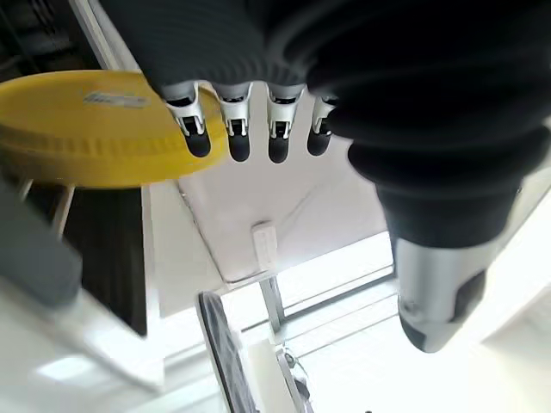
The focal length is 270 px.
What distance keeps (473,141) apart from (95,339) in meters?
0.17

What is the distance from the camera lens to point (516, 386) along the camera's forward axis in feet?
5.32

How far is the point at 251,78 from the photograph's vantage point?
3.10 inches

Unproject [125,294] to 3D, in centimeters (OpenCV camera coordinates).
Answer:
(-11.7, 5.7, 20.5)

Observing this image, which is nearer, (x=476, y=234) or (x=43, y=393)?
(x=476, y=234)

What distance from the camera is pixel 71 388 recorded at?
113 mm

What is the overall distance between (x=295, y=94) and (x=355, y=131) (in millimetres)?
72

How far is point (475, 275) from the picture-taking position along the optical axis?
0.07 metres

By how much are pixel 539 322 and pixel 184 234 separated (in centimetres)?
223.4

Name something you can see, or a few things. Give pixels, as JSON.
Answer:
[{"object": "plate", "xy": [78, 129]}]

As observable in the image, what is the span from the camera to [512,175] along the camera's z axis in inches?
2.18

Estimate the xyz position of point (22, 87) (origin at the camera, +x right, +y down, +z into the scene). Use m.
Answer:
(-0.228, -0.118, 0.238)

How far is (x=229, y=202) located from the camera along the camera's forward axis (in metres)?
0.75

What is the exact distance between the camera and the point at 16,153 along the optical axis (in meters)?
0.17

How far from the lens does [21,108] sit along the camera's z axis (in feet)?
0.70

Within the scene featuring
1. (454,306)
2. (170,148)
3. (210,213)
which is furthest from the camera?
(210,213)

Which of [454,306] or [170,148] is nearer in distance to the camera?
[454,306]

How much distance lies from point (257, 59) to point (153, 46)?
0.03 metres
